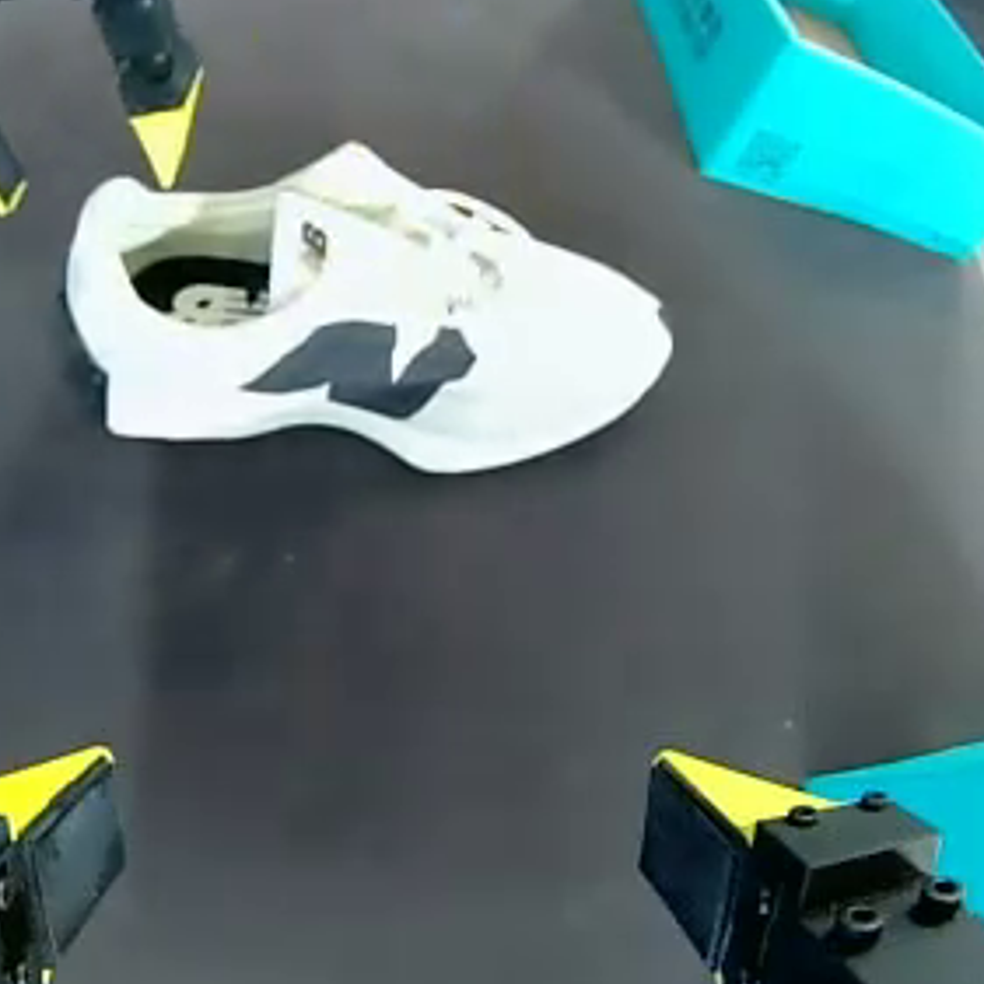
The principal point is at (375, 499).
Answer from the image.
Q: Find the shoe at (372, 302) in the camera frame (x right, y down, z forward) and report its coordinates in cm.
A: (-0.5, -7.6, 28.2)
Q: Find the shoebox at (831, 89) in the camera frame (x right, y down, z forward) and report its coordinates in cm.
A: (29.2, -26.7, 36.4)
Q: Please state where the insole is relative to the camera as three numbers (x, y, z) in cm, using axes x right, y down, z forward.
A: (-9.2, -10.0, 33.2)
